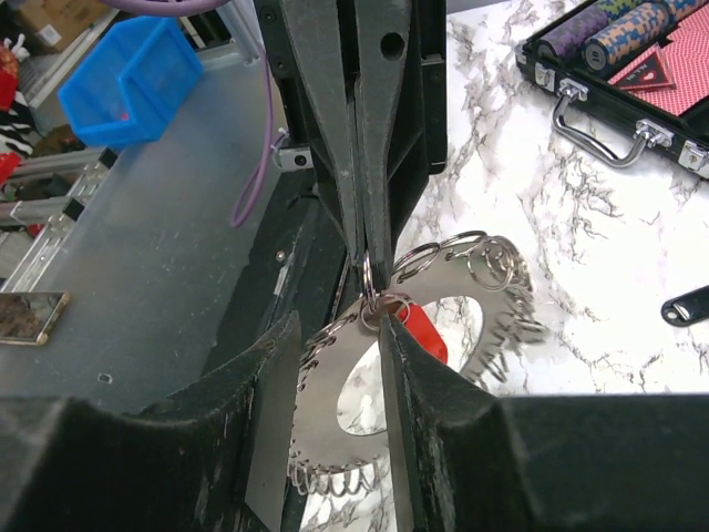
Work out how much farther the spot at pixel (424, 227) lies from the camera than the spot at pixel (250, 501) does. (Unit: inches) ~14.5 in
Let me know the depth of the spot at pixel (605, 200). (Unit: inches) ~15.4 in
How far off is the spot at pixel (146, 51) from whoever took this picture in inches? ~27.9 in
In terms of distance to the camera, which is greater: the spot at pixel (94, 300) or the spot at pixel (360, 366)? the spot at pixel (94, 300)
